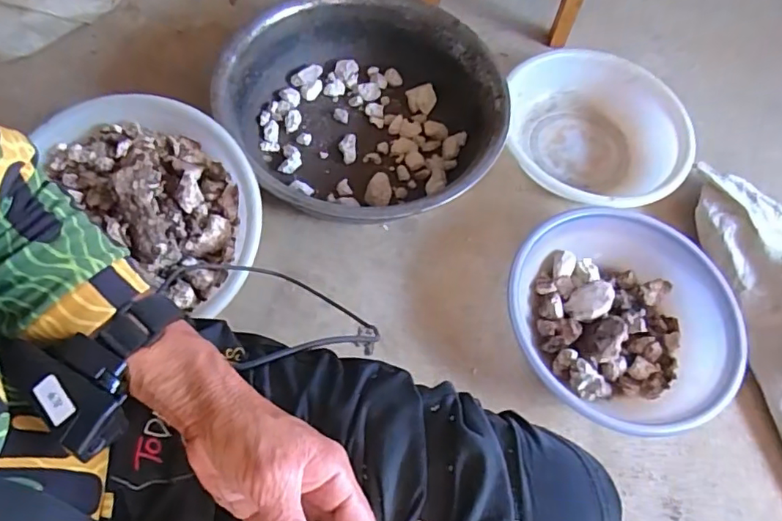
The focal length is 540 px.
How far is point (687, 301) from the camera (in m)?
0.75
